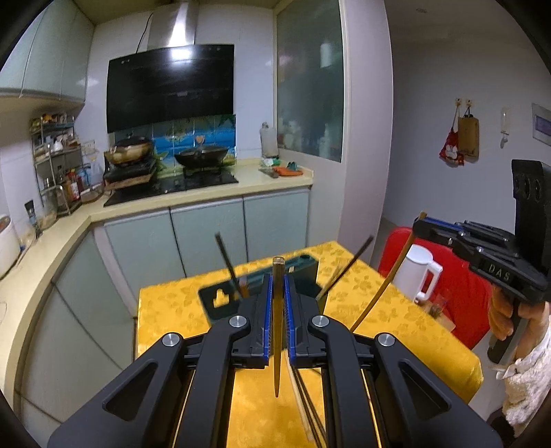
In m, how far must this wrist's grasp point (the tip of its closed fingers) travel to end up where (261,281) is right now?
0.201

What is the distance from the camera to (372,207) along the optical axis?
104.4 centimetres

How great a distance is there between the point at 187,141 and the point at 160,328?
1.265 m

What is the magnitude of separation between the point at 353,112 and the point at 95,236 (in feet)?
4.436

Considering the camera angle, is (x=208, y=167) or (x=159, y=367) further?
(x=208, y=167)

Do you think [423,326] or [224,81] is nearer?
[423,326]

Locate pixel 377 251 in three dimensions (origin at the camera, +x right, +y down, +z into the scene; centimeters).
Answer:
(95.9, 20.6, 182.4)

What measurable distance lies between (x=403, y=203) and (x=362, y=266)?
1895 millimetres

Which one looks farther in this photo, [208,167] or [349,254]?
[208,167]

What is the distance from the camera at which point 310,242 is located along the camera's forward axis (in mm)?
1292

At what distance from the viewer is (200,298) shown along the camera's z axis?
298 mm

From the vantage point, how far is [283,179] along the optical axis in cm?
112.1

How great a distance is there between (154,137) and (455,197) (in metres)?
2.518

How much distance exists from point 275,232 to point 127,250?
2.703 feet

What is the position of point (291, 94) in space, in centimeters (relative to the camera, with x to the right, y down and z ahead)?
(10.7, -86.1, 117.0)

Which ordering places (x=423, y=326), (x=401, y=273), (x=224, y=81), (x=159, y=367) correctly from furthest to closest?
(x=224, y=81) > (x=401, y=273) > (x=423, y=326) > (x=159, y=367)

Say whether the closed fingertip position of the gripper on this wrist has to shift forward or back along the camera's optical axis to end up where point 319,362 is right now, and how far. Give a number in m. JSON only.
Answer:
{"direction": "back", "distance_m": 0.065}

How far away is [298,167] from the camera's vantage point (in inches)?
49.13

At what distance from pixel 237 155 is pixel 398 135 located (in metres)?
1.721

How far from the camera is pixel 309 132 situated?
1.098 metres

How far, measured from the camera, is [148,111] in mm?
986

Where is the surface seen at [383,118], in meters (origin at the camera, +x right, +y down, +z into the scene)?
(0.528, -0.541, 0.838)

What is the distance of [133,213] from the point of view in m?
0.843

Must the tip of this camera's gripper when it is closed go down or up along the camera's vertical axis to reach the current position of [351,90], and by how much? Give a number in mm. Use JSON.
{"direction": "up", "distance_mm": 620}

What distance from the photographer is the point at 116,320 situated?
2.671 feet

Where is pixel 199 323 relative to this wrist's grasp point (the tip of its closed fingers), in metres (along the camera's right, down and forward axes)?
(-0.171, 0.179, 0.295)

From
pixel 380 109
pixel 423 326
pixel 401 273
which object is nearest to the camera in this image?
pixel 423 326
